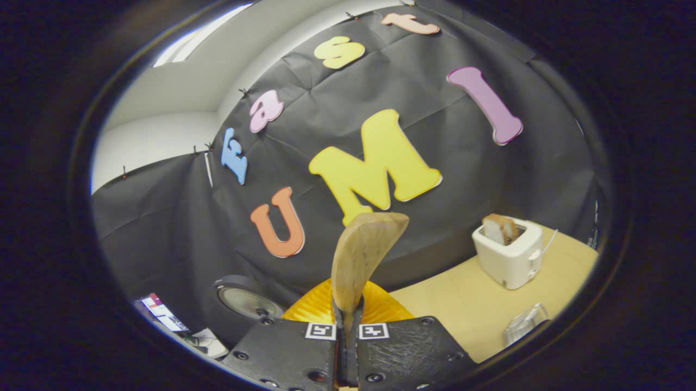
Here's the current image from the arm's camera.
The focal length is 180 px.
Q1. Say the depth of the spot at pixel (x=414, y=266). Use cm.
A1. Approximately 57.0 centimetres

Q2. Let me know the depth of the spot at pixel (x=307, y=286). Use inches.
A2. Approximately 30.9 inches

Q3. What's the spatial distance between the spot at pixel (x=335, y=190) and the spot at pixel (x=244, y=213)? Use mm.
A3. Approximately 619 millimetres

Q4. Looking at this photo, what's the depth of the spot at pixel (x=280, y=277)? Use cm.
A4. Approximately 84.6 centimetres

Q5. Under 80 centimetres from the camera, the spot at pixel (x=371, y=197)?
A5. Yes

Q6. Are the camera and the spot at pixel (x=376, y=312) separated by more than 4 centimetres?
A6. Yes

